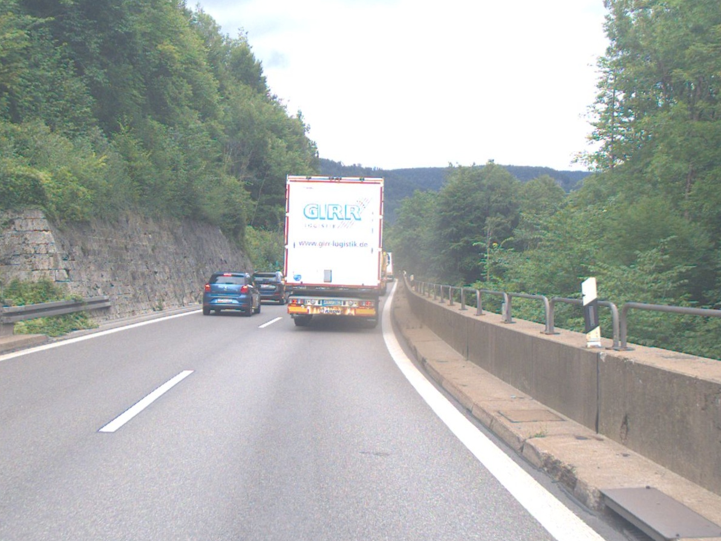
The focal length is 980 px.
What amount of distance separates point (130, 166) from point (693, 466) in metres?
32.2

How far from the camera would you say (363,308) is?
25.2 metres

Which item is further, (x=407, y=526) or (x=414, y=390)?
(x=414, y=390)

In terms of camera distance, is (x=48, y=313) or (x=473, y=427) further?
(x=48, y=313)

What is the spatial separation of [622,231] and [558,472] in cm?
2811

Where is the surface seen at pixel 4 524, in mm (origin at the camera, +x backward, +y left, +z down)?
(-5898, 2199, 1500)

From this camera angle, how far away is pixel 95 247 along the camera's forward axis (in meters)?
29.7

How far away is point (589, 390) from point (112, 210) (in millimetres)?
25874

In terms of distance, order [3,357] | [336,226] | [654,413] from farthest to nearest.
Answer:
[336,226]
[3,357]
[654,413]

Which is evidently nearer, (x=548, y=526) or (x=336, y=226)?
(x=548, y=526)

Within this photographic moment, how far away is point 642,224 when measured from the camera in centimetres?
3529

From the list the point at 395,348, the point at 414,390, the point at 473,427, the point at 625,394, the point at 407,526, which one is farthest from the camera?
the point at 395,348

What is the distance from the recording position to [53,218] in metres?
26.2

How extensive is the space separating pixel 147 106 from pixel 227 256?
9190 millimetres

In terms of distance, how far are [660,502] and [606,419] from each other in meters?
2.49

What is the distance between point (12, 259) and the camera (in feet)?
82.4

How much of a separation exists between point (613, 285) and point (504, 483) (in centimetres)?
2334

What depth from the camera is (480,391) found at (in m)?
12.1

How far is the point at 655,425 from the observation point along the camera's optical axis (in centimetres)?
762

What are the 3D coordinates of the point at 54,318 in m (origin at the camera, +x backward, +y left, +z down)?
(-23.24, 7.41, 1.11)

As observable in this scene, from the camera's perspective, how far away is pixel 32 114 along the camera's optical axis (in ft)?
103

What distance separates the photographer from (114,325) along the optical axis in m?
27.1

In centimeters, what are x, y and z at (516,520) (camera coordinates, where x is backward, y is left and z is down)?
(-644, -101, 155)
